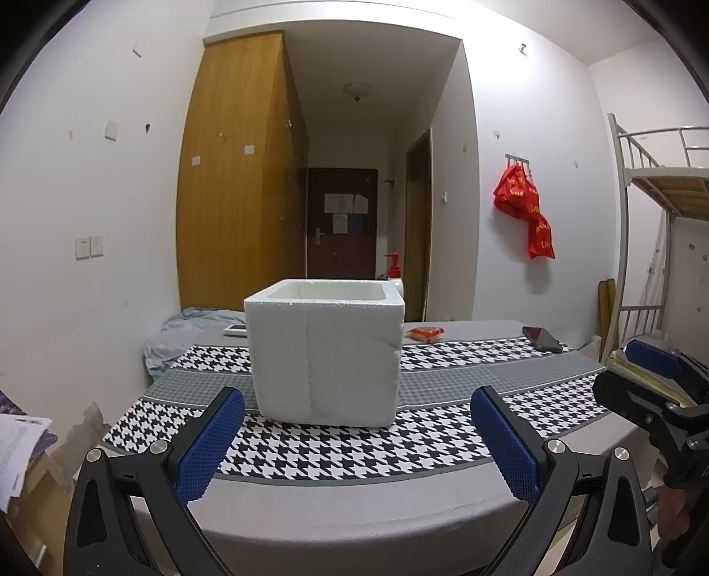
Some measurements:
1. The arm must reach the dark phone, starting from the small red packet seen at column 425, row 332; which direction across the image is that, left or right? Return JSON.
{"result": "right"}
2. To get the small red packet seen at column 425, row 332 sliding away from the dark phone, which side of it do I hit, right or left, camera view? Return JSON.
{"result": "right"}
